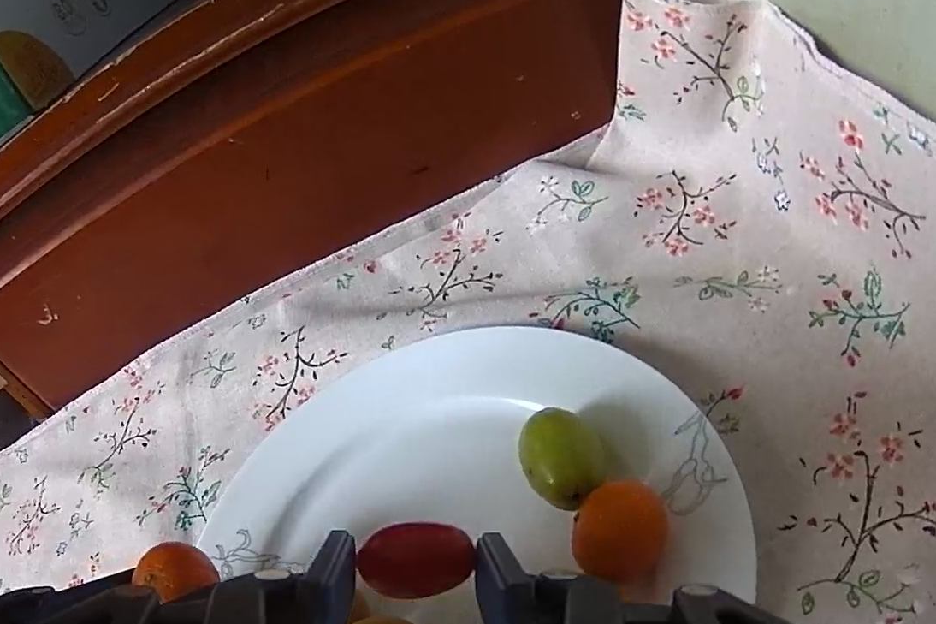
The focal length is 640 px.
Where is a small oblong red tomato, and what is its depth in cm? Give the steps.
Location: (411, 557)
Endpoints: (415, 522), (415, 598)
Span in pixels = 598 - 522 = 76 px
True span ≈ 1.8 cm
Distance = focal length * true span / span in pixels = 640 * 1.8 / 76 = 15.2 cm
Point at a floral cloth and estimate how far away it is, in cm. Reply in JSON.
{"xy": [882, 318], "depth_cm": 18.8}
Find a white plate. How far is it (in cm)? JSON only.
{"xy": [417, 434], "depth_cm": 25.4}
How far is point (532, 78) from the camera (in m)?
0.285
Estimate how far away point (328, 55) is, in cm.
26.2
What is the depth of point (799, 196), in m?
0.218
